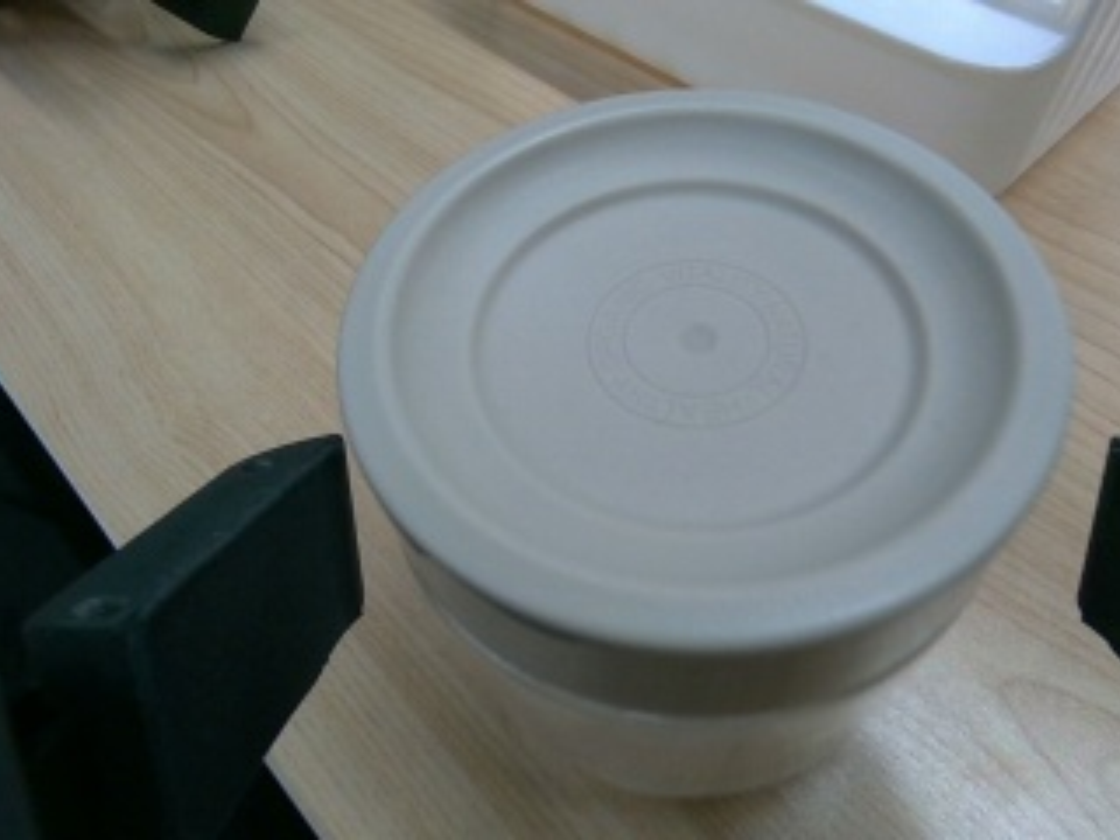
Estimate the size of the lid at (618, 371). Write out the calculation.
True span ~ 7.6 cm
Edges: (341, 371), (1069, 371)
Apparent span = 1069 - 341 = 728 px
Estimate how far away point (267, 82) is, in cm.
26.5
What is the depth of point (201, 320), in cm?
20.2
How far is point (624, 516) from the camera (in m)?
0.076
